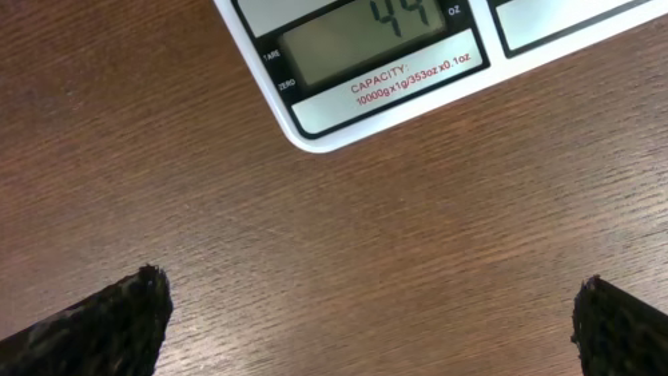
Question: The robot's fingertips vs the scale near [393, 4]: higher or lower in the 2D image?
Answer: lower

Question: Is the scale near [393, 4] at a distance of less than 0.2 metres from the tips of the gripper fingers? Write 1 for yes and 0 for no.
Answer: 1

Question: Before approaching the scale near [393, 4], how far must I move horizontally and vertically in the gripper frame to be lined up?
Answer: 0.005 metres to the right and 0.052 metres up

